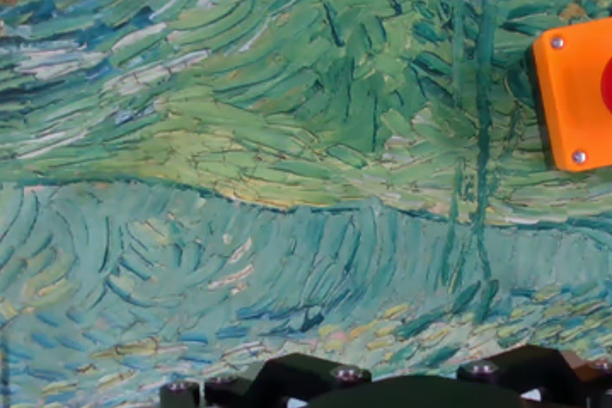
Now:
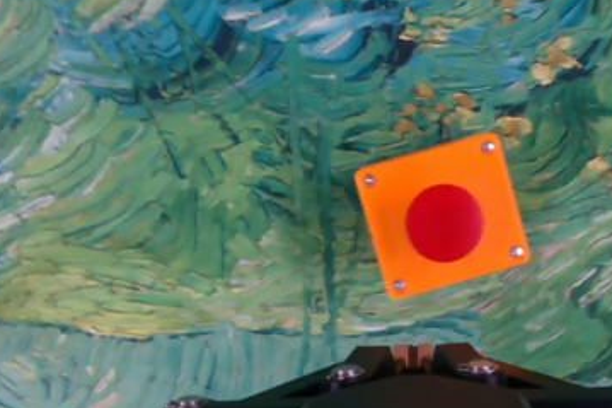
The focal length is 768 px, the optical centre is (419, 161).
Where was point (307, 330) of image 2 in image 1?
[454, 217]
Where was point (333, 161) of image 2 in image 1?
[496, 41]
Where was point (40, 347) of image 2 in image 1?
[175, 210]
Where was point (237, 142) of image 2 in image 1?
[399, 13]
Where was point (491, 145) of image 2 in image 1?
out of view
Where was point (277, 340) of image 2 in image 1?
[422, 224]
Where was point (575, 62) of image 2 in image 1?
out of view
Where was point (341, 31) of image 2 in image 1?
out of view
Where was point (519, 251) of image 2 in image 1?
out of view
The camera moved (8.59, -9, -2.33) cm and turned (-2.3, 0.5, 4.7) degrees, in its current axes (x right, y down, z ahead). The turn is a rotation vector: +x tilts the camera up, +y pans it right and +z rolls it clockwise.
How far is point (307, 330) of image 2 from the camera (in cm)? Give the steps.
Same point in image 1: (454, 217)
Lens distortion: small
Corrected for the turn = (454, 217) rotated by (2.3, -0.5, -4.7) degrees = (450, 183)
Parallax in y = 183 - 330 = -147 px
Pixels from centre = 183 - 161 = 22 px
Depth = (focal length · move down - pixels from centre · move ahead) / parallax = (768 · (-9) - 22 · (-2.33)) / (-147) = (-6912 - (-51.26)) / (-147) = -6860.74 / (-147) = 46.7 cm
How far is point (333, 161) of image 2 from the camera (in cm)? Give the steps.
Same point in image 1: (496, 41)
Lens distortion: small
Corrected for the turn = (496, 41) rotated by (2.3, -0.5, -4.7) degrees = (478, 4)
Parallax in y = 4 - 161 = -157 px
Pixels from centre = 4 - 161 = -157 px
Depth = (focal length · move down - pixels from centre · move ahead) / parallax = (768 · (-9) - (-157) · (-2.33)) / (-157) = (-6912 - 365.81) / (-157) = -7277.81 / (-157) = 46.4 cm
